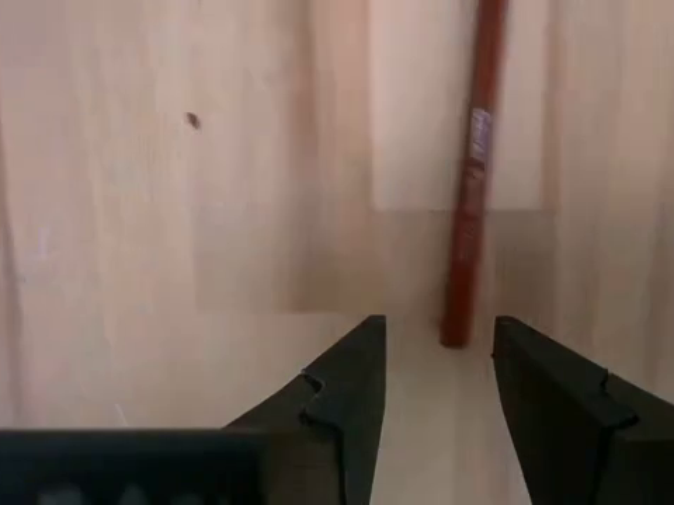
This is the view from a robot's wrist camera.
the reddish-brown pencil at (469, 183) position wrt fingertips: Right: 0.2 in, up: 1.3 in and forward: 0.4 in.
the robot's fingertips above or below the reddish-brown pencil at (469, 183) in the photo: Below.
